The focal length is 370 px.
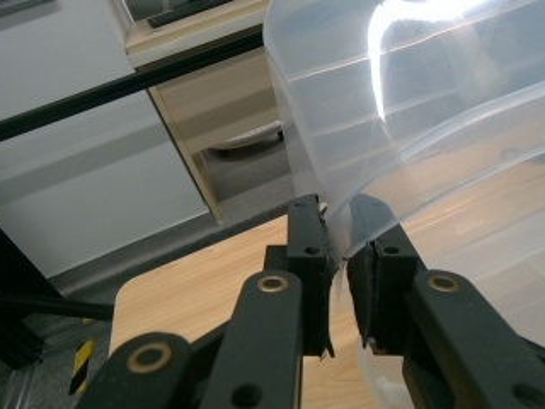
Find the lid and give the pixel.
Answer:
(447, 109)

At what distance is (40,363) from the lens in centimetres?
126.1

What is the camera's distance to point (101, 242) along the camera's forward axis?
1.485 metres

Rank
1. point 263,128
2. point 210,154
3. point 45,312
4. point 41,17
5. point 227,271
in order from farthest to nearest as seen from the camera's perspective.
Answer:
point 210,154 > point 263,128 > point 45,312 > point 41,17 > point 227,271

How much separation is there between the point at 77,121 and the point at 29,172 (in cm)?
24.6

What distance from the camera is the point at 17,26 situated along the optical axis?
1.098 m

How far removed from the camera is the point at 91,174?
134.3cm

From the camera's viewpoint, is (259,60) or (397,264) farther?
(259,60)

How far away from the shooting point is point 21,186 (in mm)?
1307

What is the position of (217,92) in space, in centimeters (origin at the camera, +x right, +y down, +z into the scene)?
(-19.6, -40.1, 134.3)

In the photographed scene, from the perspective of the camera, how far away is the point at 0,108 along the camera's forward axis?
3.906ft

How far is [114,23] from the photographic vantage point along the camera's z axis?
3.998ft

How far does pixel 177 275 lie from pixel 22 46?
105.1 centimetres

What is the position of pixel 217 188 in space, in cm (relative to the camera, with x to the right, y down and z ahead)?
(-26.2, -7.8, 180.1)

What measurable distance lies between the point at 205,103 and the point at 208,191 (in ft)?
1.138

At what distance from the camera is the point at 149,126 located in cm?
131.0

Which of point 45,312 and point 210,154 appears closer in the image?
point 45,312

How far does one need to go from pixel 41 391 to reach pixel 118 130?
85.1 centimetres
